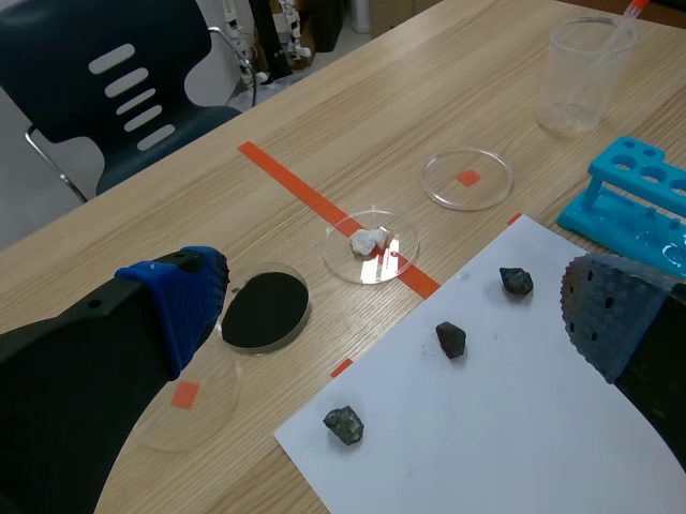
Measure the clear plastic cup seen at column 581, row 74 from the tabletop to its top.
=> 9.0 centimeters.
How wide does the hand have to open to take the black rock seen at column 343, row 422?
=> 2.7 centimeters.
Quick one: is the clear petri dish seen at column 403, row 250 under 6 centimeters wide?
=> No.
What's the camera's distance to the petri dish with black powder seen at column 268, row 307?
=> 37.0 centimeters.
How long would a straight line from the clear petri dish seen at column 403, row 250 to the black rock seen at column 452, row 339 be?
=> 10.8 centimeters.
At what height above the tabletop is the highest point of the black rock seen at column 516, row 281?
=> 1.9 centimeters.
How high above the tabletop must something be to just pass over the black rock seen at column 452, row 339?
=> 2.0 centimeters.
